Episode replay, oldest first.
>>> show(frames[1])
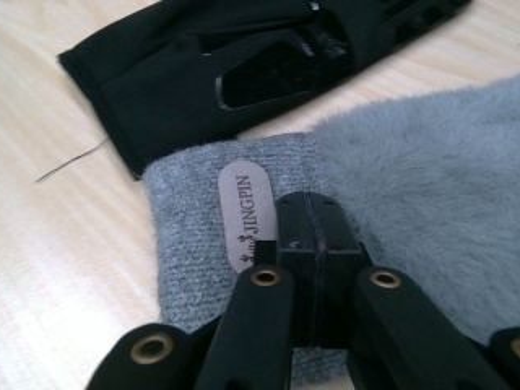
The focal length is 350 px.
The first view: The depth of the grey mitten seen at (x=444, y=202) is 11.6 centimetres.
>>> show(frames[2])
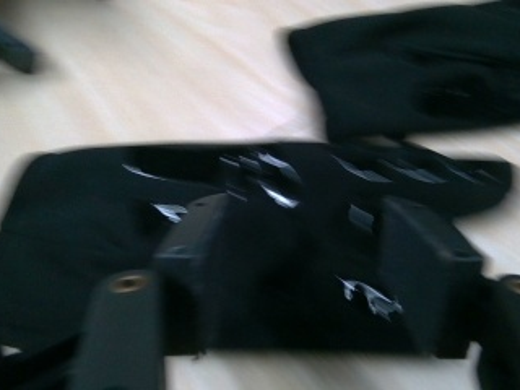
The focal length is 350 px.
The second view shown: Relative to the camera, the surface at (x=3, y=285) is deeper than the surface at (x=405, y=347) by 3.5 centimetres.
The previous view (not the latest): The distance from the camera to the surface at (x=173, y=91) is 15.3 centimetres.
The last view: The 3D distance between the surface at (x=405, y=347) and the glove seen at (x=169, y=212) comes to 9.9 centimetres.
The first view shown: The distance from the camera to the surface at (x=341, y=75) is 15.5 centimetres.
